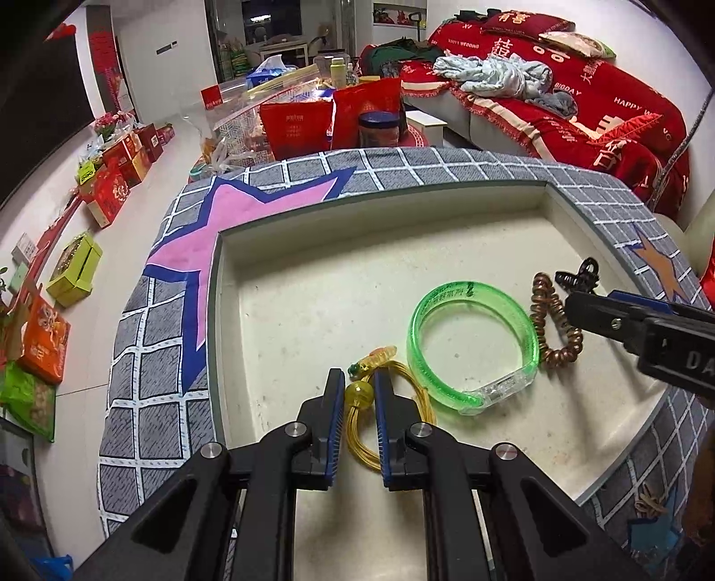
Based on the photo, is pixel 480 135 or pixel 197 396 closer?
pixel 197 396

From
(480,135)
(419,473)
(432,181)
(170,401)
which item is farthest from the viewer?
(480,135)

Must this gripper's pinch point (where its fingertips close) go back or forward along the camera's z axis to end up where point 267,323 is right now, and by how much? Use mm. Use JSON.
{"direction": "forward", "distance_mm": 28}

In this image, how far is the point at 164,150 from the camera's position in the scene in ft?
6.138

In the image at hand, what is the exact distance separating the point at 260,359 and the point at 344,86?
0.995 meters

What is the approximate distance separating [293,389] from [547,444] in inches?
5.59

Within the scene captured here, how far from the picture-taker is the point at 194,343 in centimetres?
15.1

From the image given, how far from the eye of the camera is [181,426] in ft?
0.398

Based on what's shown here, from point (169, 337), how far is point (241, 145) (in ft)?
1.949

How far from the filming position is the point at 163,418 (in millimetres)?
123

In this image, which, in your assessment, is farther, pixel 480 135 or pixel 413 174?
pixel 480 135

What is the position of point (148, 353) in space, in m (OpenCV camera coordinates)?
(-0.146, 0.032, 0.147)

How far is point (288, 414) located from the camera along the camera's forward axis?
0.129 metres

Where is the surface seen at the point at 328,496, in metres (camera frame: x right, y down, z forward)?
(-0.015, 0.088, 0.105)

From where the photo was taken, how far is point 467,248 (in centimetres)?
19.0

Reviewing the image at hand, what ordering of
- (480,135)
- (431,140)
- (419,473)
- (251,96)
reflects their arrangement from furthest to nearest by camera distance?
(431,140) > (480,135) > (251,96) > (419,473)

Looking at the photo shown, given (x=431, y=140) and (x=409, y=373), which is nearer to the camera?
(x=409, y=373)

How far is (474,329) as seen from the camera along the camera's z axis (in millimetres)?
152

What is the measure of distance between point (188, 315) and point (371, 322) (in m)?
0.124

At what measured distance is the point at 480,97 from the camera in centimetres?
100.8

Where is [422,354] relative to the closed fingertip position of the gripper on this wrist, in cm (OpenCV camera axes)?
(3.3, -0.9, 1.4)

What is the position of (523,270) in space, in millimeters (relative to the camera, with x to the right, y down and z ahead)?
(121, -27, 179)

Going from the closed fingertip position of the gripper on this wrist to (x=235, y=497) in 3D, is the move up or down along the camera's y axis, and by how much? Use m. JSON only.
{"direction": "down", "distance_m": 0.020}

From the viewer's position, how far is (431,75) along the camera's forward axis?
4.150 ft

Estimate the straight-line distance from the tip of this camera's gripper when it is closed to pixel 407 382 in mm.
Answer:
25

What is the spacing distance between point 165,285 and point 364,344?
0.542 feet

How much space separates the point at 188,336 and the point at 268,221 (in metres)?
0.091
